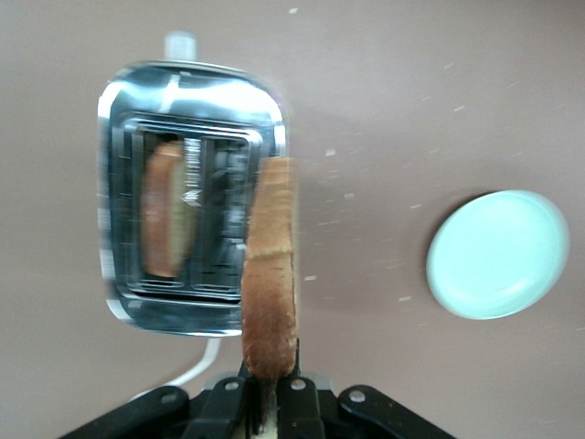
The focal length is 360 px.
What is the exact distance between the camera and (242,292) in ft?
0.383

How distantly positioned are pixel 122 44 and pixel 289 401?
1.553 feet

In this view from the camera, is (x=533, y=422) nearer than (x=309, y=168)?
No

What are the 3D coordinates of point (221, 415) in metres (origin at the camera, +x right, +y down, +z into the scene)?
(-0.020, 0.052, 0.096)

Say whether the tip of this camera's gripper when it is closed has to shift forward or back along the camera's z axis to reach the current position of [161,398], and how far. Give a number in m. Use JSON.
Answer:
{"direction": "back", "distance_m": 0.057}

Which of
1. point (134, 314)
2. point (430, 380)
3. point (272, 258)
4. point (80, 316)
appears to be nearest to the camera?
point (272, 258)

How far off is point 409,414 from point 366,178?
0.414 m

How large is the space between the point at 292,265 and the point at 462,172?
1.485ft

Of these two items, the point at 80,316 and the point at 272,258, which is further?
the point at 80,316

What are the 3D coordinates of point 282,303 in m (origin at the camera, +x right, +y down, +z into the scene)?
(-0.004, 0.025, 0.113)

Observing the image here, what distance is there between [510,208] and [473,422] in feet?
1.301

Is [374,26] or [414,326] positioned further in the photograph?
[414,326]

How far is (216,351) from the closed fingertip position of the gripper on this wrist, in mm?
431

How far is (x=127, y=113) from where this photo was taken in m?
0.282

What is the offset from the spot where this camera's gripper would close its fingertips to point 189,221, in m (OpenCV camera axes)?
(-0.083, -0.064, 0.148)

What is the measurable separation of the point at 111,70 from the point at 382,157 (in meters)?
0.366

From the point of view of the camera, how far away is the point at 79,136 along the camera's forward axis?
1.504 feet

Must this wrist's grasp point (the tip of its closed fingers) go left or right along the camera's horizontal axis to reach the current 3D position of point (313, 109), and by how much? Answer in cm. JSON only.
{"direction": "right", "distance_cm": 3.5}

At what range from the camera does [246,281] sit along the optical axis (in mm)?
117

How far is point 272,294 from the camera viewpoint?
0.371 feet

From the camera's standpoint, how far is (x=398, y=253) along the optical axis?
52.6 centimetres

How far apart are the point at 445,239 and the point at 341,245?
15.2cm

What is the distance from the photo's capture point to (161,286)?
325 millimetres

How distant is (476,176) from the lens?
1.635 ft

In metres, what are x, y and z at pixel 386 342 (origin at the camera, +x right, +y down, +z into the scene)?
(0.146, 0.192, 0.570)

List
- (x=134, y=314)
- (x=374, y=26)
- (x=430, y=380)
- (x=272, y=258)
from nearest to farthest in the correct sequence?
(x=272, y=258)
(x=134, y=314)
(x=374, y=26)
(x=430, y=380)

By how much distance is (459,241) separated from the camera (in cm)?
52.0
